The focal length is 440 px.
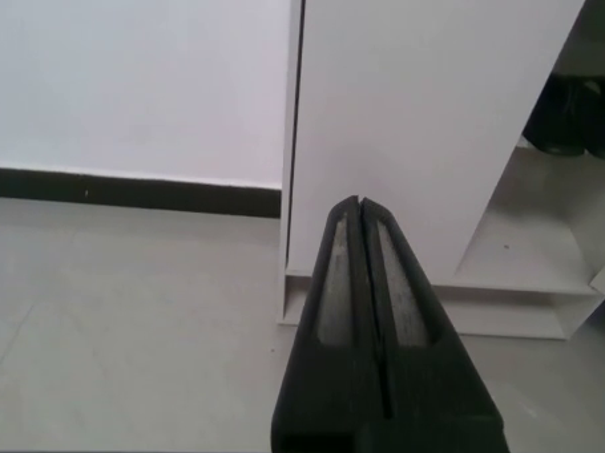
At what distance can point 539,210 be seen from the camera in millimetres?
786

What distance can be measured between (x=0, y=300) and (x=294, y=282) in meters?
0.502

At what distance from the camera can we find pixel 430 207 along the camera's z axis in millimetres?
566

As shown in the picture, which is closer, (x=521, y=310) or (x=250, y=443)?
(x=250, y=443)

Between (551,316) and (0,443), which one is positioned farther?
(551,316)

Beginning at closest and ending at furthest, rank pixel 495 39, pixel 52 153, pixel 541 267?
pixel 495 39
pixel 541 267
pixel 52 153

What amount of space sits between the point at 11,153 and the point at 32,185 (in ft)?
0.228

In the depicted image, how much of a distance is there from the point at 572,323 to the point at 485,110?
20.28 inches

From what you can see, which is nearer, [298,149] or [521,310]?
[298,149]

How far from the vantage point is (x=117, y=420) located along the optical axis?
2.070ft

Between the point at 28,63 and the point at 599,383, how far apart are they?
1140 mm

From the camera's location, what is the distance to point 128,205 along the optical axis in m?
0.915

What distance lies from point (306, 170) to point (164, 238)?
451 mm

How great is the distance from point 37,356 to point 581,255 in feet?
3.009

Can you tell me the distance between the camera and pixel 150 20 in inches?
27.40

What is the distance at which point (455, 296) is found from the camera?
803mm

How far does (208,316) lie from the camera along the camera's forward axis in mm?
762

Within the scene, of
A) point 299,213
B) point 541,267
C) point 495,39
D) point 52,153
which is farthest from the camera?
point 52,153

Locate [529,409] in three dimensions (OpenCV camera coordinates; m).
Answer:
(0.383, 0.309, 0.698)

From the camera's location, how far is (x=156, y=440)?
0.616 metres

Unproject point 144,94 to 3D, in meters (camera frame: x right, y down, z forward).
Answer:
(-0.278, -0.232, 0.774)

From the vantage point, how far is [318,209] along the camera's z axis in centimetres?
56.4

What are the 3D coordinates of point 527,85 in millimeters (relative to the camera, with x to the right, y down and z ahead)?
(240, -151, 449)
